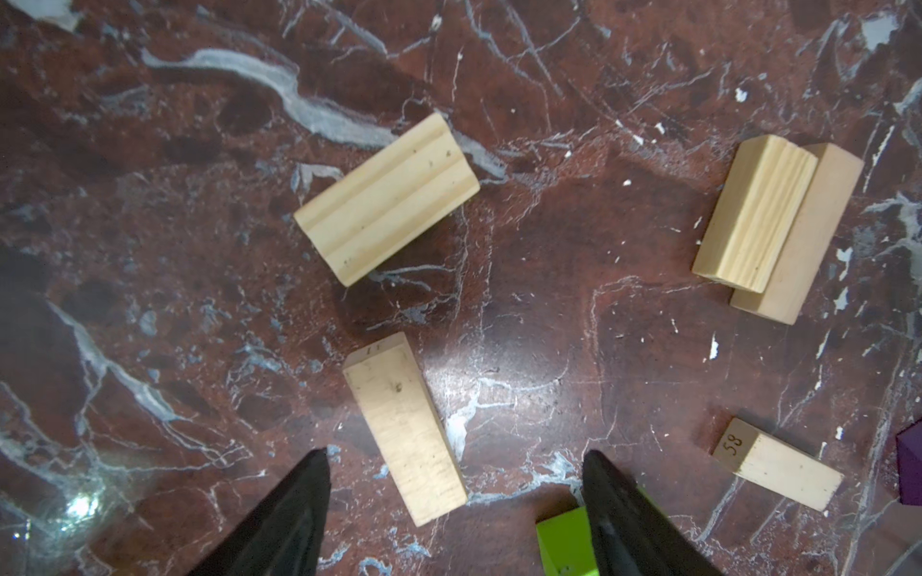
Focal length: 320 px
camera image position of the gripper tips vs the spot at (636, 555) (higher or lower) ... higher
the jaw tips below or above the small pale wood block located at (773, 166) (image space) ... below
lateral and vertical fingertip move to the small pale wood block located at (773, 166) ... 13.7 cm to the right; 6.9 cm up
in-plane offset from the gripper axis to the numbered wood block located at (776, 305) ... 15.1 cm to the right; 1.2 cm up
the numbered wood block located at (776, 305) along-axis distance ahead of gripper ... 7.0 cm
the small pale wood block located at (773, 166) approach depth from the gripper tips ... 8.3 cm
